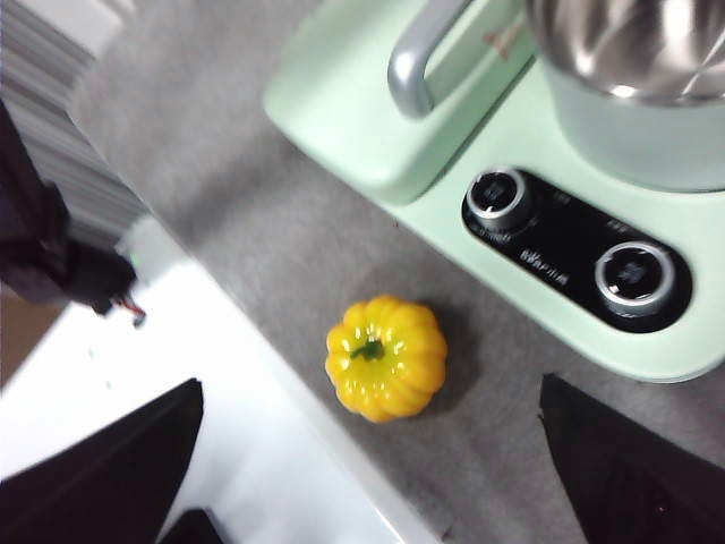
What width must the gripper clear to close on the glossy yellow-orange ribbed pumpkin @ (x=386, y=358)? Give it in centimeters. 8.0 cm
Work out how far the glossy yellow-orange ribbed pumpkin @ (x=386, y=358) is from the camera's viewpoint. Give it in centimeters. 31.8 cm
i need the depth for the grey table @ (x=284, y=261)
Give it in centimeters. 45.1 cm
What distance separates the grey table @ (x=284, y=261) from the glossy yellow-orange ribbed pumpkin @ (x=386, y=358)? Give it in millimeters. 171 mm
